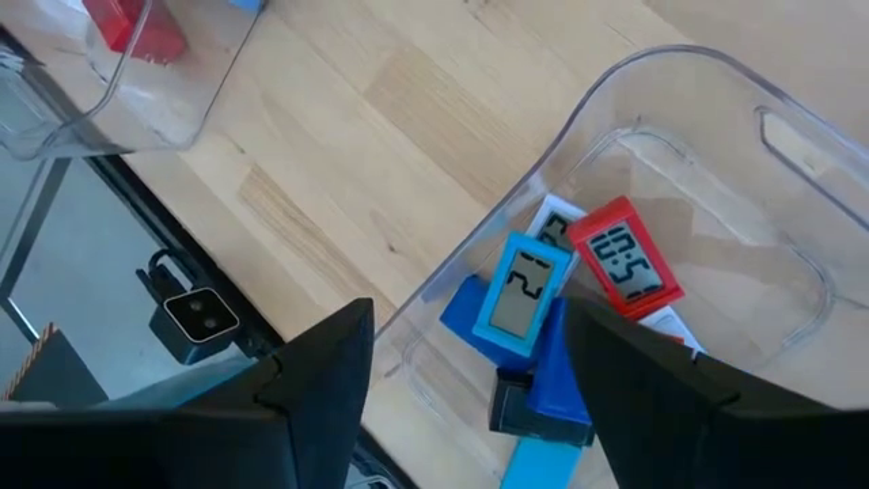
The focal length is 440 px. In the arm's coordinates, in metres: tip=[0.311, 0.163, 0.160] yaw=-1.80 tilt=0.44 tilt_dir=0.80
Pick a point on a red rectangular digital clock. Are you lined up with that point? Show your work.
Red rectangular digital clock: pixel (607, 235)
Spot straight below the gripper: (550, 243)
Error right in the picture: about 0.028 m
Error up in the picture: about 0.006 m
Picture right, in the arm's axes = (cos(yaw), sin(yaw)) = (cos(-1.80), sin(-1.80)) = (-0.227, -0.974)
Picture up, in the arm's axes = (-sin(yaw), cos(yaw)) = (0.974, -0.227)
Move = error right * picture right + error up * picture up = 0.028 * (-0.227, -0.974) + 0.006 * (0.974, -0.227) = (-0.001, -0.029) m
New position = tip + move = (0.311, 0.163) + (-0.001, -0.029) = (0.310, 0.134) m
Length of the move = sqrt((-0.001)^2 + (-0.029)^2) = 0.029 m
Lined up (within 0.02 m)? 0.029 >= 0.02, so no
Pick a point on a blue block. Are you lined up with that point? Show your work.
Blue block: pixel (459, 314)
Spot straight below the gripper: (550, 243)
Error right in the picture: about -0.055 m
Error up in the picture: about -0.050 m
Picture right, in the arm's axes = (cos(yaw), sin(yaw)) = (cos(-1.80), sin(-1.80)) = (-0.227, -0.974)
Picture up, in the arm's axes = (-sin(yaw), cos(yaw)) = (0.974, -0.227)
Move = error right * picture right + error up * picture up = -0.055 * (-0.227, -0.974) + (-0.050) * (0.974, -0.227) = (-0.036, 0.065) m
New position = tip + move = (0.311, 0.163) + (-0.036, 0.065) = (0.275, 0.228) m
Length of the move = sqrt((-0.036)^2 + 0.065^2) = 0.074 m
Lined up (within 0.02 m)? 0.074 >= 0.02, so no
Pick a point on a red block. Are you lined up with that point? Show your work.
Red block: pixel (160, 45)
Spot straight below the gripper: (550, 243)
Error right in the picture: about -0.239 m
Error up in the picture: about 0.118 m
Picture right, in the arm's axes = (cos(yaw), sin(yaw)) = (cos(-1.80), sin(-1.80)) = (-0.227, -0.974)
Picture up, in the arm's axes = (-sin(yaw), cos(yaw)) = (0.974, -0.227)
Move = error right * picture right + error up * picture up = -0.239 * (-0.227, -0.974) + 0.118 * (0.974, -0.227) = (0.169, 0.206) m
New position = tip + move = (0.311, 0.163) + (0.169, 0.206) = (0.480, 0.369) m
Length of the move = sqrt(0.169^2 + 0.206^2) = 0.266 m
Lined up (within 0.02 m)? 0.266 >= 0.02, so no
